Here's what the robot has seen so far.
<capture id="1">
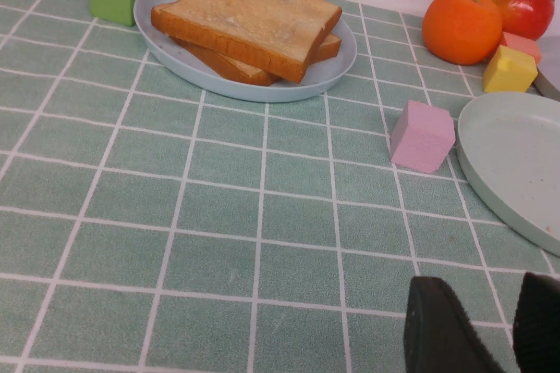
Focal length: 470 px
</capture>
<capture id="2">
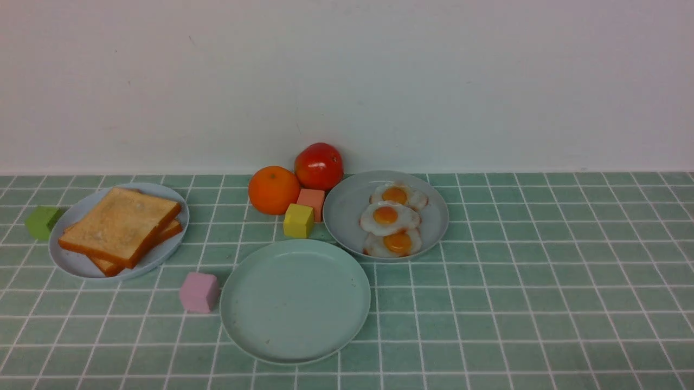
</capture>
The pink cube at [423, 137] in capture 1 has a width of 1.7 inches.
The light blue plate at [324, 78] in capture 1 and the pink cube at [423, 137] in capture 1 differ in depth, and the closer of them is the pink cube.
